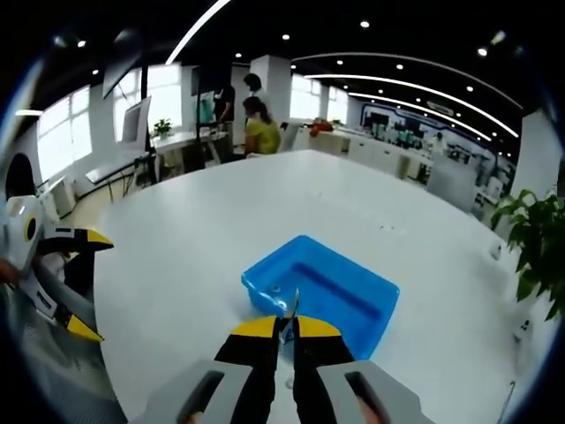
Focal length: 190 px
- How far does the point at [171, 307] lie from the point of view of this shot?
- That's 0.209 m.
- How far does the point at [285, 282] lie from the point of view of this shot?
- That's 0.265 m.
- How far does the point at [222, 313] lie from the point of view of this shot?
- That's 0.217 m.
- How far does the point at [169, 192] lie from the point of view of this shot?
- That's 0.519 m.
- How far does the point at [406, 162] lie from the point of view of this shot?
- That's 2.295 m.
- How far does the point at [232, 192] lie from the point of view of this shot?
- That's 0.521 m.
